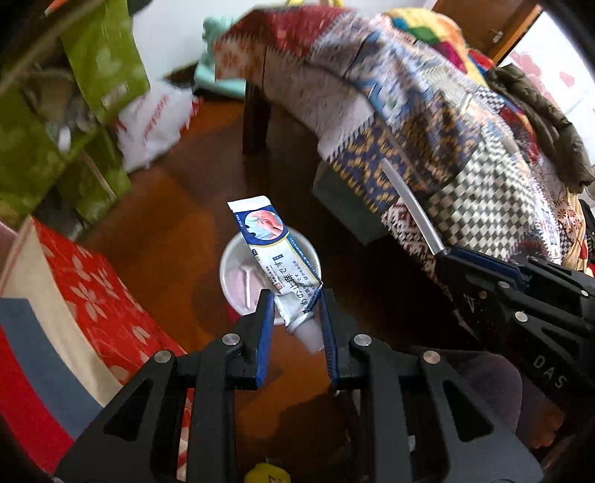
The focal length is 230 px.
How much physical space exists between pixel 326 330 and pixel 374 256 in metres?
0.63

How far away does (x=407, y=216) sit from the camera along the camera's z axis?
1.131ft

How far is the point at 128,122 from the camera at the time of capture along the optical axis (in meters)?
0.48

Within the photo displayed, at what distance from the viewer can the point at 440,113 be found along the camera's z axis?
263mm

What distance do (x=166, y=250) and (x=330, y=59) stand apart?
592 millimetres

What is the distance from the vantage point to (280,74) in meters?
0.32

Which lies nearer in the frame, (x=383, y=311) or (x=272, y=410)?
(x=272, y=410)

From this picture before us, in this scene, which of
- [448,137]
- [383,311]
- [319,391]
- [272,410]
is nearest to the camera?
[448,137]

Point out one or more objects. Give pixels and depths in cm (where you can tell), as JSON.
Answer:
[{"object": "patterned quilt", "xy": [427, 122], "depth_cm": 26.3}, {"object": "floor", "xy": [179, 223], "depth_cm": 58.6}, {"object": "red flowered box", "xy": [96, 285]}, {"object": "white cup", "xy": [231, 271], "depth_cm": 41.9}, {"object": "white plastic bag", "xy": [153, 119], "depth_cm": 51.4}]

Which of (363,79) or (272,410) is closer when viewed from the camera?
(363,79)

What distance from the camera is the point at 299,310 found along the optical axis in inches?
4.60

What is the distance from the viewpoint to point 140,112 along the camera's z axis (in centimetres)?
47.5

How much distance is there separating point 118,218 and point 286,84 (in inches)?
24.03

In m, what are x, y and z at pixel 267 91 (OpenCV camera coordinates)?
(-0.061, -0.292, 0.381)

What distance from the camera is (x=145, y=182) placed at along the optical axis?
1.949ft

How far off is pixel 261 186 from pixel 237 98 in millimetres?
412

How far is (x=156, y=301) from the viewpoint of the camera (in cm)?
50.8

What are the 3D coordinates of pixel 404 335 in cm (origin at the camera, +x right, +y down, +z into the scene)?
(33.5, 30.4, 62.1)
